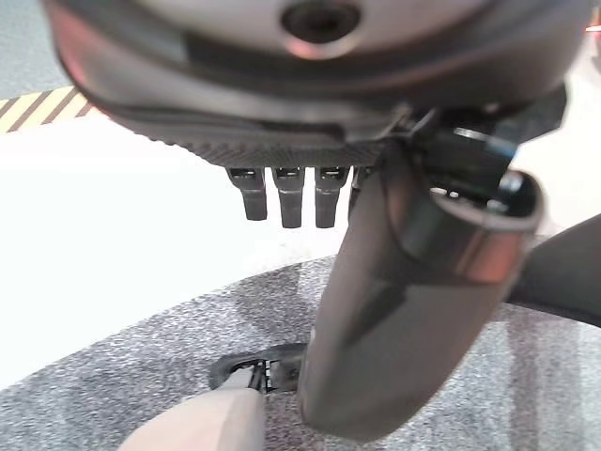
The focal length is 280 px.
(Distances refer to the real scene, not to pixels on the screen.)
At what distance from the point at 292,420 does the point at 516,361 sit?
1.433 feet

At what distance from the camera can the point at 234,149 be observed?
71 millimetres

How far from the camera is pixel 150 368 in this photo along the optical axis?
43.9 cm

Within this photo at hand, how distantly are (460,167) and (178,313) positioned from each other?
1.626 feet

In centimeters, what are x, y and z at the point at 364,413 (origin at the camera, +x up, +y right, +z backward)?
(-4.5, 1.3, -7.2)

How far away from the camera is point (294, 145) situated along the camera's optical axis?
67 millimetres

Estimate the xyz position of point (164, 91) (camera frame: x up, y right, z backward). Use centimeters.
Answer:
(2.6, -2.7, -5.0)

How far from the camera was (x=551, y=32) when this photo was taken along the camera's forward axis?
42 mm

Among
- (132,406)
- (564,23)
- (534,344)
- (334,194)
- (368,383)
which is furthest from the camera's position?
(534,344)

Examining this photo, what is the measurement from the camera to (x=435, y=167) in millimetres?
57

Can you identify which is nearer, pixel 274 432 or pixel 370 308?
pixel 370 308

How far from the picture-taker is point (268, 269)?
1.628 feet

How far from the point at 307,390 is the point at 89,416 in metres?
0.513

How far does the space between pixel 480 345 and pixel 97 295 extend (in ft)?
2.233

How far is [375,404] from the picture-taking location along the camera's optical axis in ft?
0.227

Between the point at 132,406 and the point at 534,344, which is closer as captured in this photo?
the point at 132,406

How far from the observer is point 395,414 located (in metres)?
0.071

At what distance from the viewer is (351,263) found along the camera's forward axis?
61 mm

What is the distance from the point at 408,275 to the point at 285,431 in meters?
0.494

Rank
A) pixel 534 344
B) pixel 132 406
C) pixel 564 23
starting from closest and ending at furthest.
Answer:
pixel 564 23
pixel 132 406
pixel 534 344

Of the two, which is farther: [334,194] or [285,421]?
[285,421]

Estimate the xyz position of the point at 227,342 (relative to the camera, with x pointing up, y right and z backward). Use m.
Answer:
(-0.172, -0.140, -0.461)
